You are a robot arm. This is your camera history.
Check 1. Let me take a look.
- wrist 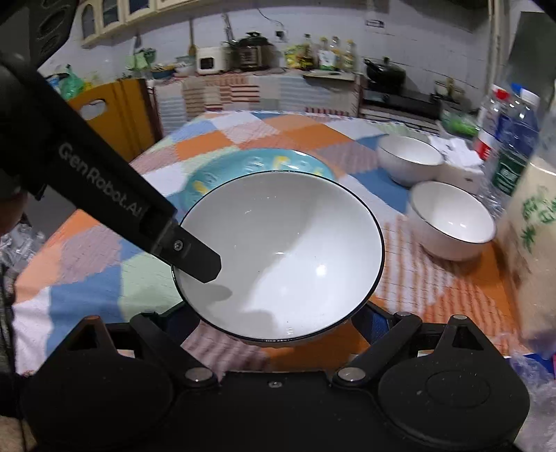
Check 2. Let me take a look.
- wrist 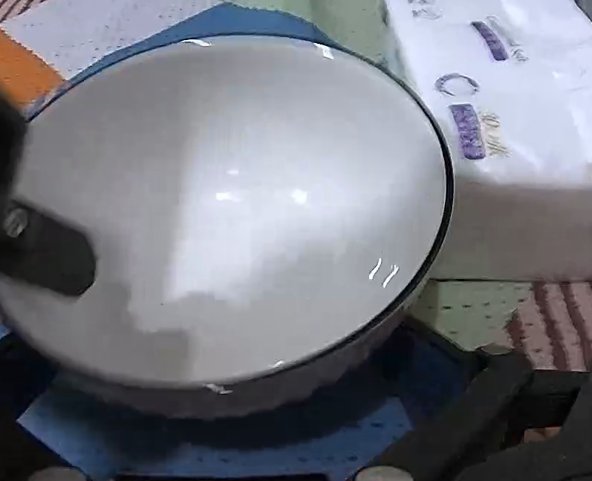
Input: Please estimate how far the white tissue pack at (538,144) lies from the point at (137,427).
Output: 14.4 centimetres
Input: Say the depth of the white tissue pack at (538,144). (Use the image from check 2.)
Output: 15.5 centimetres
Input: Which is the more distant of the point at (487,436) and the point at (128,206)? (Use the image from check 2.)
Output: the point at (128,206)
